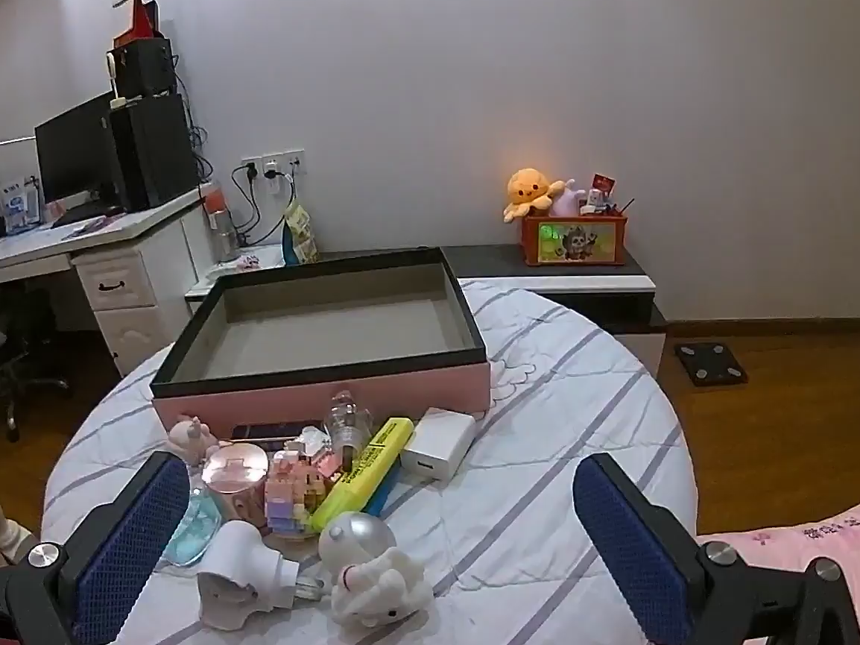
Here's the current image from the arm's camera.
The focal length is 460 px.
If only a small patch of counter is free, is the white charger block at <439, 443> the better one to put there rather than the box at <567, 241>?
yes
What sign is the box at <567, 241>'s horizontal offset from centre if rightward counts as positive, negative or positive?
positive
